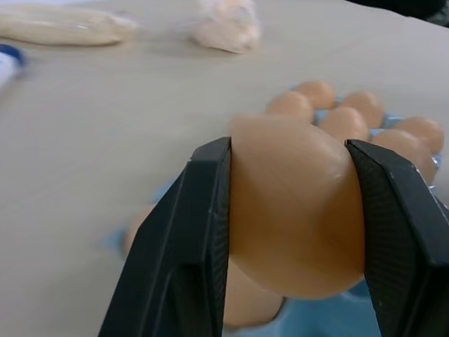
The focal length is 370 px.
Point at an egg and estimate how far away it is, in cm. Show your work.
Position in the image: (344, 122)
Endpoints: (329, 112), (367, 139)
Apparent span = √((367 − 329)² + (139 − 112)²) = 47 px
Actual span ≈ 3.6 cm
Depth = focal length × actual span / apparent span = 370 × 3.6 / 47 = 28.3 cm
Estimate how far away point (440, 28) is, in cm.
77.7
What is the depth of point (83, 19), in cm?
47.3
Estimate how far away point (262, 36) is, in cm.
56.8
